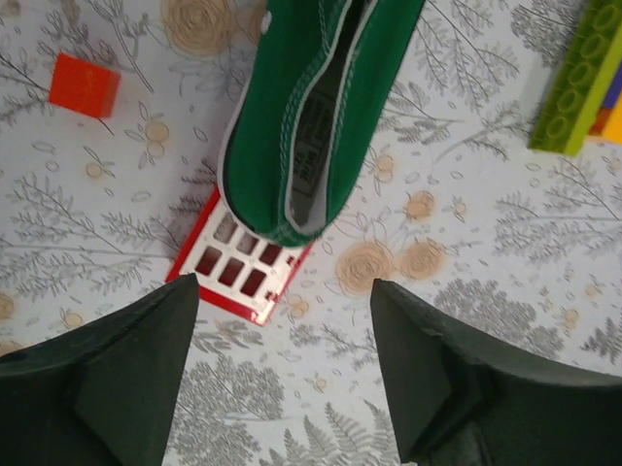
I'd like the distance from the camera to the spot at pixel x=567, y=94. About 10.4 inches from the camera.
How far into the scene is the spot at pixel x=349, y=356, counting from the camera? I'd say 12.0 inches.
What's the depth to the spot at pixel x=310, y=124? The depth is 6.9 inches.
